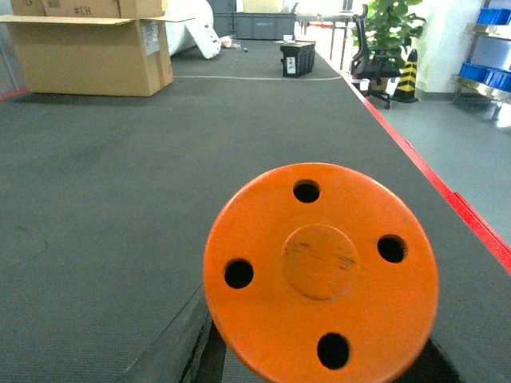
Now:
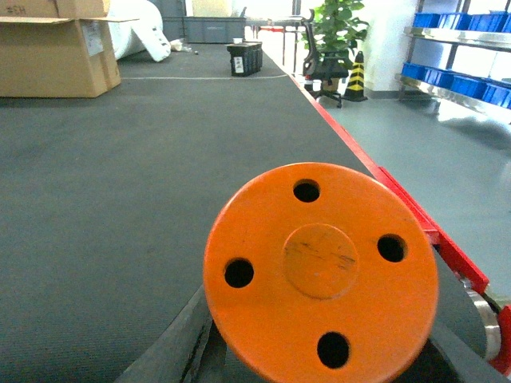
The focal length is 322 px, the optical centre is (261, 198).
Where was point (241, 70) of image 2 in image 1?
[293, 71]
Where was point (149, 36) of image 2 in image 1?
[201, 33]
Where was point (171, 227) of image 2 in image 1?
hidden
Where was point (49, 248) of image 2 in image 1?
[107, 264]
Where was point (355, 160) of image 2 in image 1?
[422, 181]
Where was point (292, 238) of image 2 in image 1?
moved
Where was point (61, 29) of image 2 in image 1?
[122, 29]
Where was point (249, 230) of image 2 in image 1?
moved
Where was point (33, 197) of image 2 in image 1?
[92, 204]
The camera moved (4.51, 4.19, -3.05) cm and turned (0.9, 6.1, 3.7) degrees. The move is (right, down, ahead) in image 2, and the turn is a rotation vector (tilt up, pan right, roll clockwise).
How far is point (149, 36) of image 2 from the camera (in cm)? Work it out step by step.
Match in image 1: (201, 33)
Lens distortion: small
Without the rotation = (201, 33) rotated by (-0.9, -6.1, -3.7) degrees = (155, 40)
Shift in x = 155 - 149 = 6 px, too small to triangulate
Estimated depth ~ 185.3 cm
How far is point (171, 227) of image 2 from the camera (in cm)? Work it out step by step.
Match in image 1: hidden, so can't triangulate
Estimated depth ~ 48.8 cm
